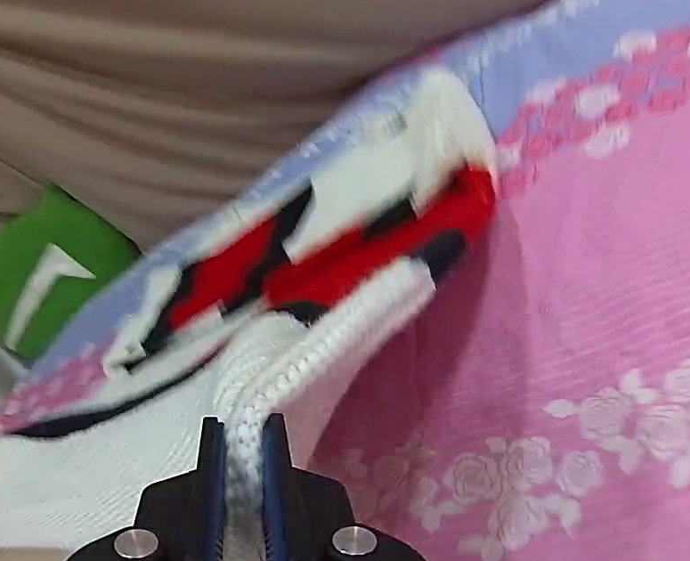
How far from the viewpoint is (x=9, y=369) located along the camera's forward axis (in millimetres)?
986

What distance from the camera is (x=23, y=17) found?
0.619 meters

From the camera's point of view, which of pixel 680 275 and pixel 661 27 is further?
pixel 661 27

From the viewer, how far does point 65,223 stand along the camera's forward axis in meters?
0.928

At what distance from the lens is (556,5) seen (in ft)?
1.474

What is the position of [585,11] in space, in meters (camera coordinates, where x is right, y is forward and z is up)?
(0.223, 0.411, 0.233)

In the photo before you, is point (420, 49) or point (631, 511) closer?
point (631, 511)

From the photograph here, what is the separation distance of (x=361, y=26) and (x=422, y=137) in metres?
0.368

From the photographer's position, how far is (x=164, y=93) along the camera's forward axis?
2.417ft

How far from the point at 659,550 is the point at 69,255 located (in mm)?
1011

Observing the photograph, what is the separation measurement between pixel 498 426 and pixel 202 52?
61.0cm

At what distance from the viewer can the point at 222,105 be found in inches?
29.62

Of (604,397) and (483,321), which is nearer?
(604,397)

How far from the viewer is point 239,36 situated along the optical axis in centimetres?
64.0

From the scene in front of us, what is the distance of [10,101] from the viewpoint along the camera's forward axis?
75.6cm

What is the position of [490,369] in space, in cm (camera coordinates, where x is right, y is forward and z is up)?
(7.2, 25.9, -4.2)

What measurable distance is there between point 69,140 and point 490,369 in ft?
2.627
